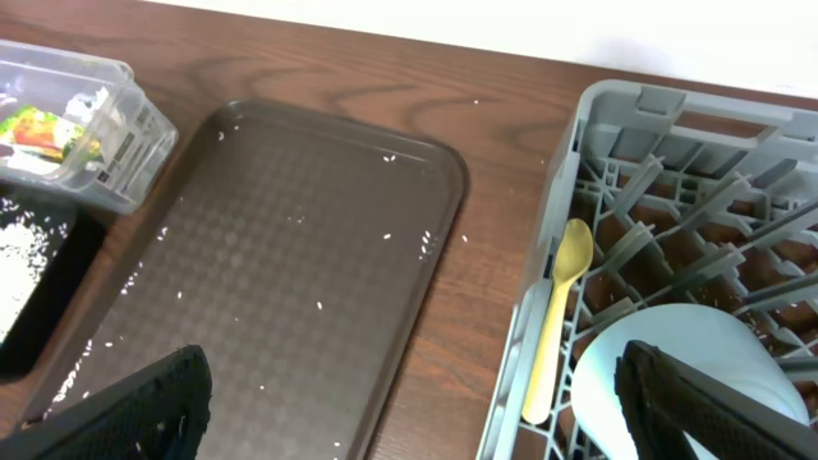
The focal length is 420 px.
After a 10 centimetres push forward along its pointing axis, is the end effector still shy of the pale yellow spoon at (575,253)?

Yes

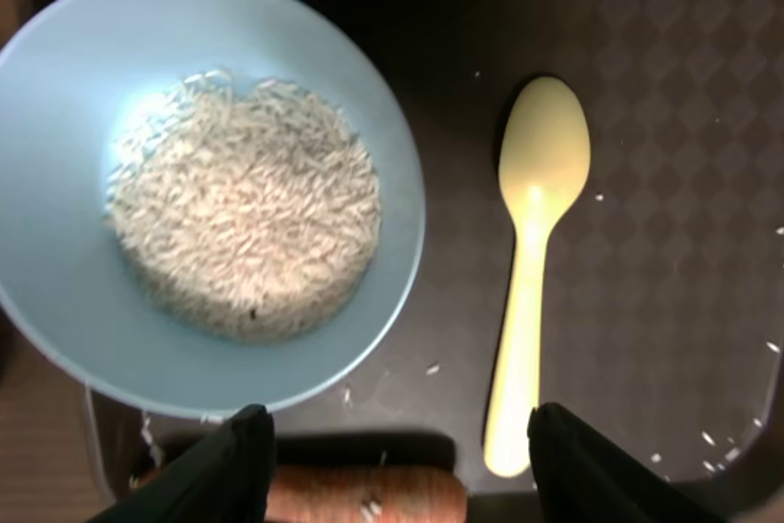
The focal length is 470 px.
After a 7.6 centimetres push forward along its pointing axis, is the end effector still shy of the pale yellow spoon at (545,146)?

Yes

